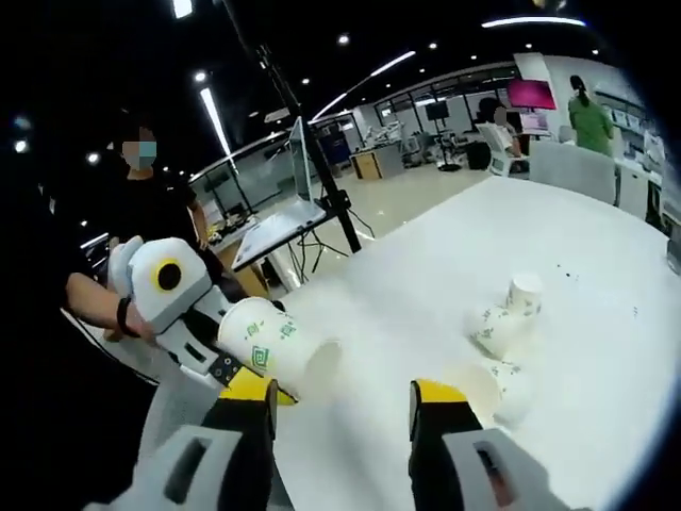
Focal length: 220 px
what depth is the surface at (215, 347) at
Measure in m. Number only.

0.163

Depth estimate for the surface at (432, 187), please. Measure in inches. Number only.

117.5

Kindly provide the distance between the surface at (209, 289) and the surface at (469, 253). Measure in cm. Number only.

50.8

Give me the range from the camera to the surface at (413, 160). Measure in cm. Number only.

435.3

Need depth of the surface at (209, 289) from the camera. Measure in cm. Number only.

18.9

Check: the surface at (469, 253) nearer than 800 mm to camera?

Yes

